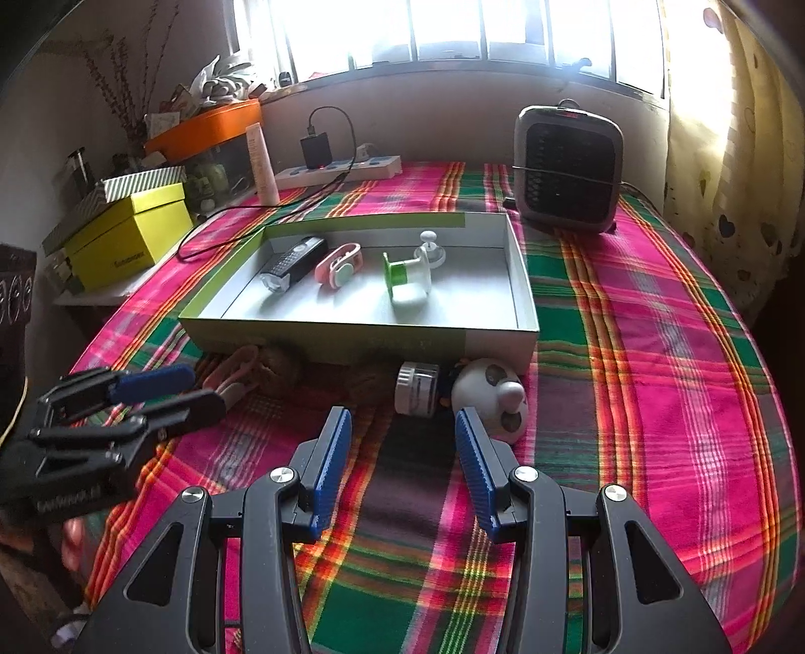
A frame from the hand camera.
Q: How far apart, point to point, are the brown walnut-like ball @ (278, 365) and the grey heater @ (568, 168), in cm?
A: Approximately 30.5 cm
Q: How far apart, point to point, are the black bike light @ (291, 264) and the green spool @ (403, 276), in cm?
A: Approximately 9.8 cm
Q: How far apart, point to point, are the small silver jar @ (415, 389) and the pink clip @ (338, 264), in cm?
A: Approximately 13.8 cm
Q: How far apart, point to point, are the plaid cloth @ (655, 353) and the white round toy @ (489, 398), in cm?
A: Approximately 14.0 cm
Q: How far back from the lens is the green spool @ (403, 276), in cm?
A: Approximately 21.1 cm
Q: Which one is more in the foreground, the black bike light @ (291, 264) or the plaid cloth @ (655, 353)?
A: The plaid cloth
